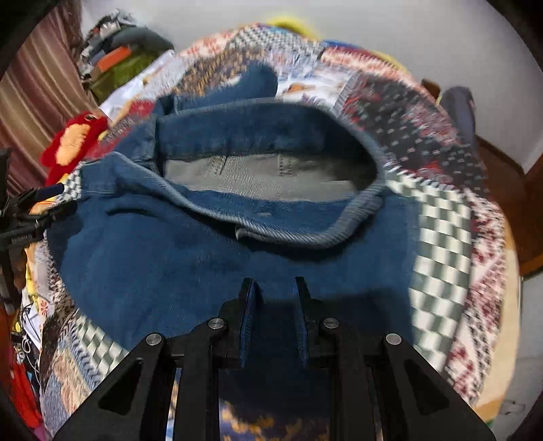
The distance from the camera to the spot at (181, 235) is 13.6 cm.
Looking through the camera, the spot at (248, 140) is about 15.5 cm away.
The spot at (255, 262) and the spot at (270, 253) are 1.1 cm apart.
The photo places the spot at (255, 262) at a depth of 13.1 cm.
